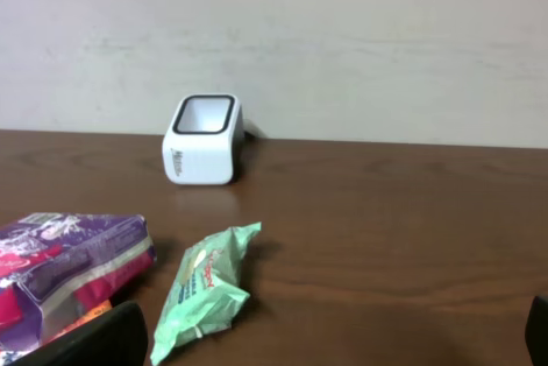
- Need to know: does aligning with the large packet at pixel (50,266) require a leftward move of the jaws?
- Yes.
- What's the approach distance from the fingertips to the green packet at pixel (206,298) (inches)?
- Around 5 in to go.
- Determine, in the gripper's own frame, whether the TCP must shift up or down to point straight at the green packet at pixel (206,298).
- In the gripper frame, pointing straight at the green packet at pixel (206,298) requires the gripper to move down.
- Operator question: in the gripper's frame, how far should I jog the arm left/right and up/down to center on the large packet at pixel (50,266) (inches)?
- Aligning the claw with the large packet at pixel (50,266) in the gripper's frame takes 7 in to the left and 3 in down.
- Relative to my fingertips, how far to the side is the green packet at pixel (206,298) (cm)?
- Roughly 9 cm to the left for the green packet at pixel (206,298).
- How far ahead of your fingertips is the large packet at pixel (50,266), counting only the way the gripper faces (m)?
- Roughly 0.14 m.
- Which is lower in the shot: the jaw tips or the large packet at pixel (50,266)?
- In the shot, the jaw tips appear lower than the large packet at pixel (50,266).
